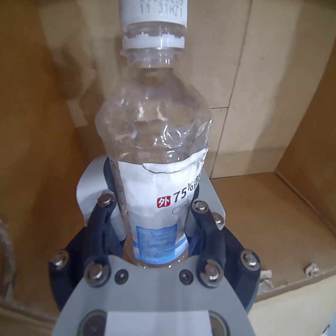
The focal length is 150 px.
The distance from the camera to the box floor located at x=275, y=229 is 0.19 meters.
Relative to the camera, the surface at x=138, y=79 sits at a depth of 0.07 meters.
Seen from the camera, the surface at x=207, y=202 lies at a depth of 0.10 meters.
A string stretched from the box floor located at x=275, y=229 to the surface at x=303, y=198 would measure 0.07 meters.
